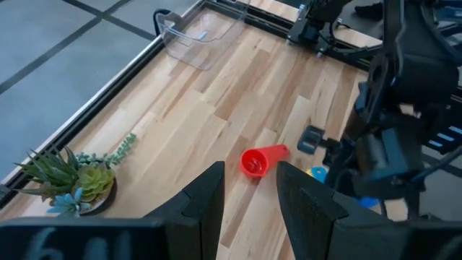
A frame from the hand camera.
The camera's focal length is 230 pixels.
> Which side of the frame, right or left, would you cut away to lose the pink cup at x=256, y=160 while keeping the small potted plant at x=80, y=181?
Right
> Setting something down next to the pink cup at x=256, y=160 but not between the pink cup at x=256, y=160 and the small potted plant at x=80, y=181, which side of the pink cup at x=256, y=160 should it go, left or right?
Right
